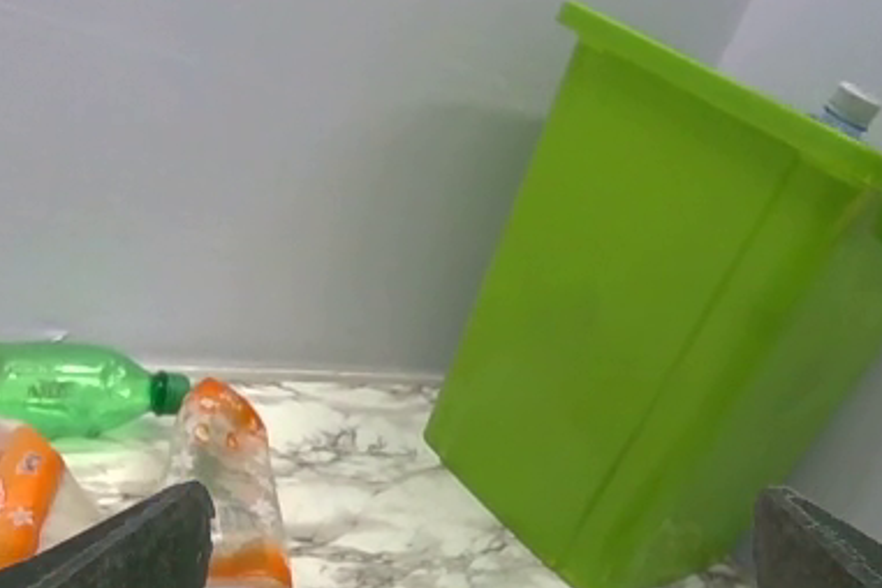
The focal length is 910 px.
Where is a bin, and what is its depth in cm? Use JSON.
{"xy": [711, 255], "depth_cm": 60.0}
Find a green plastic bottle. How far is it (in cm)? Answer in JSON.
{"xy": [59, 387], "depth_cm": 57.5}
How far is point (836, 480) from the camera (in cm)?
83.7
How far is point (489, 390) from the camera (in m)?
0.75
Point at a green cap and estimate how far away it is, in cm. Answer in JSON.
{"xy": [172, 387], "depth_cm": 63.0}
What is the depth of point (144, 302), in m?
0.70
